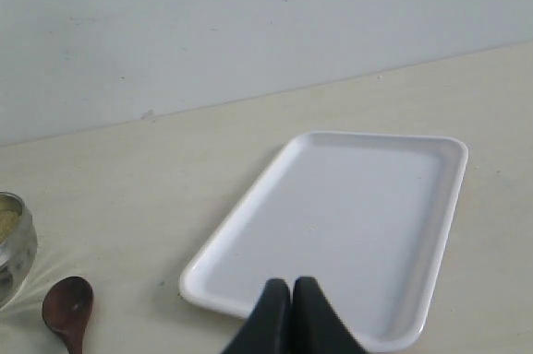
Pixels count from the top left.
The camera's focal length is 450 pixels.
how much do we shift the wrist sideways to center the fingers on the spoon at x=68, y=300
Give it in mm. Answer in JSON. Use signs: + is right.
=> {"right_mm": -183}
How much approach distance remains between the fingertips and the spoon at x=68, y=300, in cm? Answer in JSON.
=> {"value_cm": 22.5}
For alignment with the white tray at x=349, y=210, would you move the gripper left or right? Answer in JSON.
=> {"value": "right"}
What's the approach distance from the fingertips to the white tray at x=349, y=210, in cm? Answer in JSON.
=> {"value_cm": 28.6}
